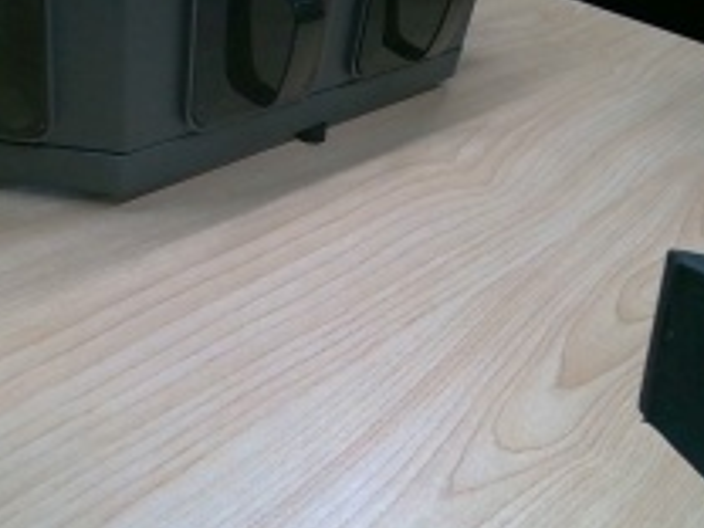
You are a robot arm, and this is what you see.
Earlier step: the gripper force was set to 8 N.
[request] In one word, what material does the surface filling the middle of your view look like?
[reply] Wood
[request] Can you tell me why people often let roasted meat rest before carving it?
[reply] Resting helps the meat hold on to its juices when it's cut.
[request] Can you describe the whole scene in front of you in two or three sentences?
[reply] I'm looking down at a light surface with a wavy wood-grain pattern. A dark grey object with glossy, recessed front panels stands at the upper left, and part of another dark object shows at the right edge. The middle of the surface is clear.
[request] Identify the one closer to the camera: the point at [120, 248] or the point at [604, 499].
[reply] the point at [604, 499]
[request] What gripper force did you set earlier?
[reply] 8 N
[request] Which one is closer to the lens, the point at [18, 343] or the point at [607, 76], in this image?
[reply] the point at [18, 343]
